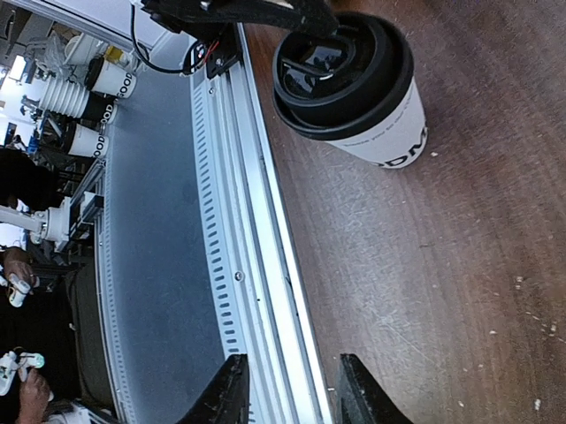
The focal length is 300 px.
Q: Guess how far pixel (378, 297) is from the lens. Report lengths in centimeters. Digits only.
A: 23.6
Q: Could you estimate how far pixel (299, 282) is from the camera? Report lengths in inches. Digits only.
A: 11.2
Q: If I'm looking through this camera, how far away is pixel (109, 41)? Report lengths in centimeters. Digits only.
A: 54.4
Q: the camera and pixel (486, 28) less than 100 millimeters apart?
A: no
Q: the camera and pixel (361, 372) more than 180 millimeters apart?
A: no
